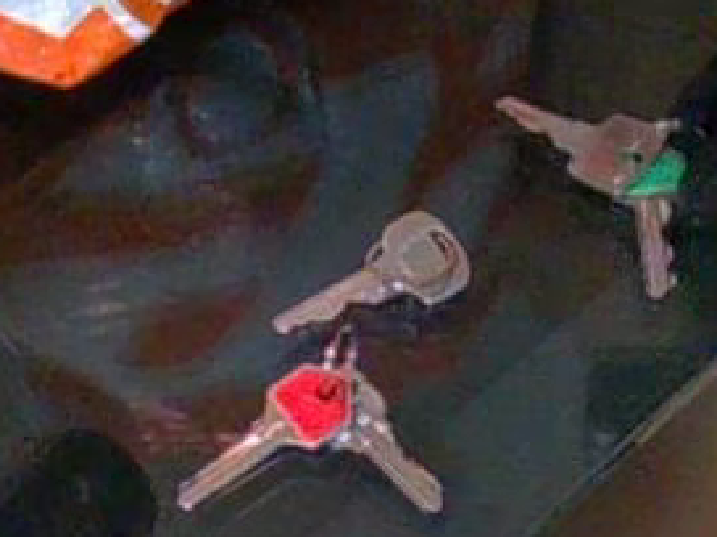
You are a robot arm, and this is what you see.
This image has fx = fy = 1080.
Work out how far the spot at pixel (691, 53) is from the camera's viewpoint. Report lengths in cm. Approx. 32.5 centimetres
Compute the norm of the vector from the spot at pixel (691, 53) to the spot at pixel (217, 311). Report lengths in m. Approx. 0.160 metres
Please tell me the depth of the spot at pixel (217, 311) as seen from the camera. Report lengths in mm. Approx. 296 millimetres
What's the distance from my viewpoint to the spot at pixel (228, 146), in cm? Approx. 33.3 centimetres
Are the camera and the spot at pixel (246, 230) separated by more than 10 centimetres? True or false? True
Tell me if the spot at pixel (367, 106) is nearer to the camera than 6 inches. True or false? False
